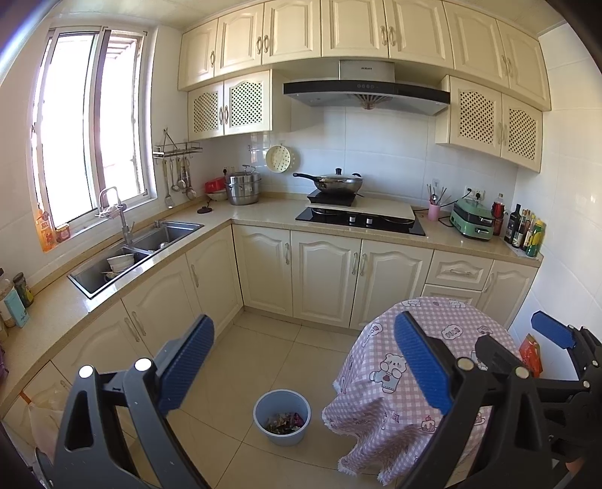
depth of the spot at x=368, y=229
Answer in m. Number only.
1.227
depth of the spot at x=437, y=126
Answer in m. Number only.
1.199
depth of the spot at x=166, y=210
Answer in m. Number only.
1.497
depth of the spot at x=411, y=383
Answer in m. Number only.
0.479
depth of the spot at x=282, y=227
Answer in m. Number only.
1.321
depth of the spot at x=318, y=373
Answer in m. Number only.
1.260
